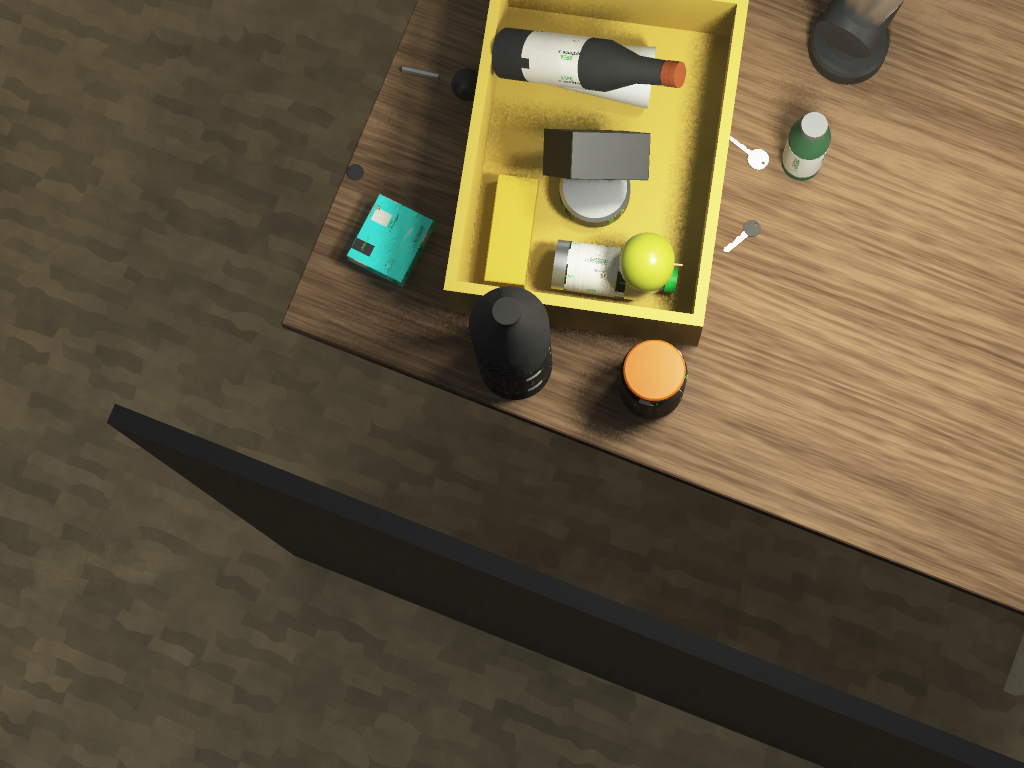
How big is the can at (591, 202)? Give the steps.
Actual span ≈ 7.9 cm
Endpoints: (561, 202), (627, 204)
Span in the image = √((627 − 561)² + (204 − 202)²) = 66 px
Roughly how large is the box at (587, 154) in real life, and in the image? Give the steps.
Actual span ≈ 12.5 cm
Endpoints: (543, 153), (649, 156)
Span in the image = √((649 − 543)² + (156 − 153)²) = 106 px
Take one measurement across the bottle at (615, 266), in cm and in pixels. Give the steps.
Actual span ≈ 5.6 cm
Endpoints: (611, 296), (618, 248)
Span in the image = √((618 − 611)² + (296 − 248)²) = 49 px
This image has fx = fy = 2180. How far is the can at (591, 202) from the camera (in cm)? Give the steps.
Depth = focal length × actual span ÷ span in the image = 2180 × 7.9 ÷ 66 = 260.9 cm
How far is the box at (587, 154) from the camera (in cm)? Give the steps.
Depth = focal length × actual span ÷ span in the image = 2180 × 12.5 ÷ 106 = 257.1 cm
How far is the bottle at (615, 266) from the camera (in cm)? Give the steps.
Depth = focal length × actual span ÷ span in the image = 2180 × 5.6 ÷ 49 = 249.1 cm
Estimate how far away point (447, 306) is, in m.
2.621
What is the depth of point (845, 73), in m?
2.618
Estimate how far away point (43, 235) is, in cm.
353.2
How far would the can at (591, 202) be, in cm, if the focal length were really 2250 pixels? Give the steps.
Depth = focal length × actual span ÷ span in the image = 2250 × 7.9 ÷ 66 = 269.3 cm
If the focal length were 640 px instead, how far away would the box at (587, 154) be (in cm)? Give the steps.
Depth = focal length × actual span ÷ span in the image = 640 × 12.5 ÷ 106 = 75.5 cm
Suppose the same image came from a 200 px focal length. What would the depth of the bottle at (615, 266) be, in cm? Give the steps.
Depth = focal length × actual span ÷ span in the image = 200 × 5.6 ÷ 49 = 22.9 cm
